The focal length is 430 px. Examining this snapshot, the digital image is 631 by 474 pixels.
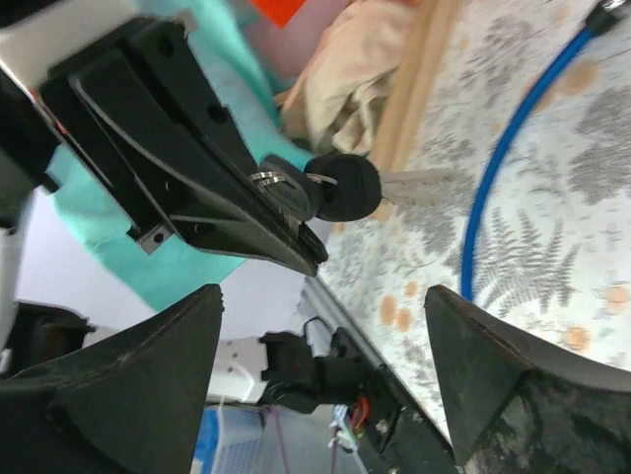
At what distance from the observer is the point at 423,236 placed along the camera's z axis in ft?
1.673

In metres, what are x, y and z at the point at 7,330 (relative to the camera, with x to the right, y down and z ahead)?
(-0.267, 0.081, 0.372)

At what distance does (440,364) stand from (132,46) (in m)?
0.168

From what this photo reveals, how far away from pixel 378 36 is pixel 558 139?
0.952ft

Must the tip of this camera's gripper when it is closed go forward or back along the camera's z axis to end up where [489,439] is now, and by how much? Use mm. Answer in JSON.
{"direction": "back", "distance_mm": 58}

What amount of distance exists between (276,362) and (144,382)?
443 millimetres

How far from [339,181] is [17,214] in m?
0.238

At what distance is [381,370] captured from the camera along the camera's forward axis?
0.536 meters

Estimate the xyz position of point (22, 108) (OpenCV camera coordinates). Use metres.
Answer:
(-0.171, -0.075, 0.251)

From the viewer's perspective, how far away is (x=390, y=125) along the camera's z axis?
1.811ft

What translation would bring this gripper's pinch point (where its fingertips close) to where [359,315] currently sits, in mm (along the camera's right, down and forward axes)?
(61, 94, 470)

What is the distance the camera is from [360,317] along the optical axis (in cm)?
61.6

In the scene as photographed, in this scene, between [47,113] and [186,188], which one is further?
[186,188]

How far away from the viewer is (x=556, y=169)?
350 millimetres

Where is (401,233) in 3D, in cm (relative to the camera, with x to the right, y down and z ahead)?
(11.3, -0.4, 55.5)

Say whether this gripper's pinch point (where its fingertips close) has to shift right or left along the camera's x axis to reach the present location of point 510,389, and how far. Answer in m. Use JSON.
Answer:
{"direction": "right", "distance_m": 0.034}

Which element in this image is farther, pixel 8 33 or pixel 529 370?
pixel 8 33

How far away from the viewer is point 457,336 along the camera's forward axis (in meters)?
0.113

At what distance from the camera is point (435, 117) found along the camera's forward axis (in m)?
0.533

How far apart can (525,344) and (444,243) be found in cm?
39.4

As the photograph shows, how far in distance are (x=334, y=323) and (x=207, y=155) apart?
1.767 ft

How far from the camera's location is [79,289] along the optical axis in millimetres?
730

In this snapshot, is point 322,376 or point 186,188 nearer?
point 186,188

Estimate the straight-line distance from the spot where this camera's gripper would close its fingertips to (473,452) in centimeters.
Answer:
6.8

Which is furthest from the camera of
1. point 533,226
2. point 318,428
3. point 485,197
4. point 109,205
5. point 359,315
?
point 318,428

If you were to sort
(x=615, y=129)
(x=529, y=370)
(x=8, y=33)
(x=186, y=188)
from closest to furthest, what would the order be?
1. (x=529, y=370)
2. (x=8, y=33)
3. (x=186, y=188)
4. (x=615, y=129)

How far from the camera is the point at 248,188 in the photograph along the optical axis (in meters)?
0.189
